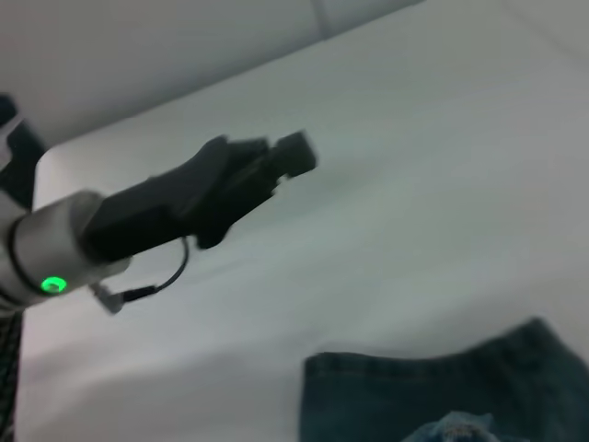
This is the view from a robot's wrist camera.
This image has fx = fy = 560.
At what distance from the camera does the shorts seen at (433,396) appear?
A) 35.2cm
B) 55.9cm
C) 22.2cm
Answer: A
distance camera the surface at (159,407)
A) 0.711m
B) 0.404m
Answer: B
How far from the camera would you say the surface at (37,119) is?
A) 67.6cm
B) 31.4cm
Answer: A
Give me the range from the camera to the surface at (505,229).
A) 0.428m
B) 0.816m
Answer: A
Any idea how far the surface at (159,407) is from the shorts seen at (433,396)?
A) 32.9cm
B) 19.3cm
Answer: B
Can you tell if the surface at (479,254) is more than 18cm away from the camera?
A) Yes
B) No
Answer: A
